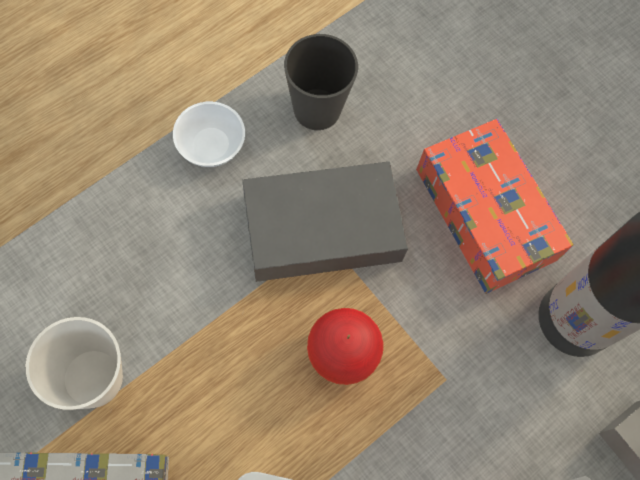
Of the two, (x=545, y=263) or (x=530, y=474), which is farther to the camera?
(x=545, y=263)

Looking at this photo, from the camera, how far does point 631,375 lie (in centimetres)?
88.8

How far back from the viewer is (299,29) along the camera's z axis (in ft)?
6.26

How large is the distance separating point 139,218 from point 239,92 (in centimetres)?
20.3

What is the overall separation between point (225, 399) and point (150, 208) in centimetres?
24.1

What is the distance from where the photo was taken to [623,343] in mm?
901

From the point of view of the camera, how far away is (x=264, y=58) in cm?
187.4

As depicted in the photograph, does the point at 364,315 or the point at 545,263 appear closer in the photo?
the point at 364,315

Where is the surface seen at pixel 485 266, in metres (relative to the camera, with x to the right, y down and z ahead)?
(0.183, 0.029, 0.878)

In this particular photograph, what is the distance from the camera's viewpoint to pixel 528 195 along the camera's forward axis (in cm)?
89.6

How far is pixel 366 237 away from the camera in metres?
0.88

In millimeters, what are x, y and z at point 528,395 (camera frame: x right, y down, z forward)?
(230, 172, 875)

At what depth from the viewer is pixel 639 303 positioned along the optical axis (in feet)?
2.30

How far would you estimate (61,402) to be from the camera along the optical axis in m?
0.79

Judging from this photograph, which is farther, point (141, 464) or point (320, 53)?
point (320, 53)

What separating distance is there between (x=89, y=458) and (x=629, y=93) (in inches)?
30.69

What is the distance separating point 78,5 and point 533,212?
1.40m
